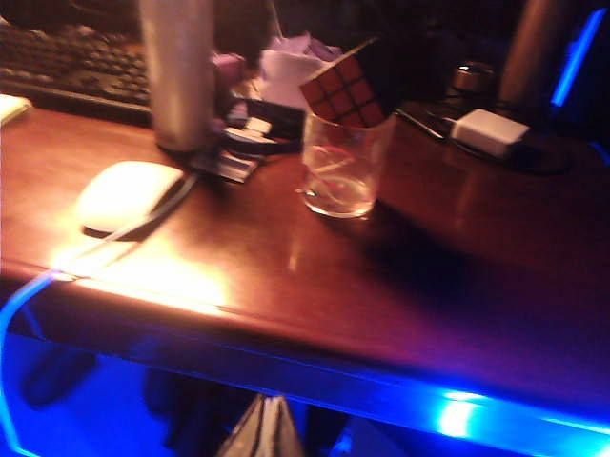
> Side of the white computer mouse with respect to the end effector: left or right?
left
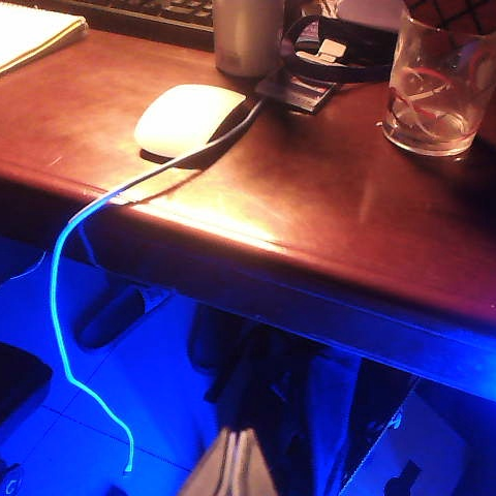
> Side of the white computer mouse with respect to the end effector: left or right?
left
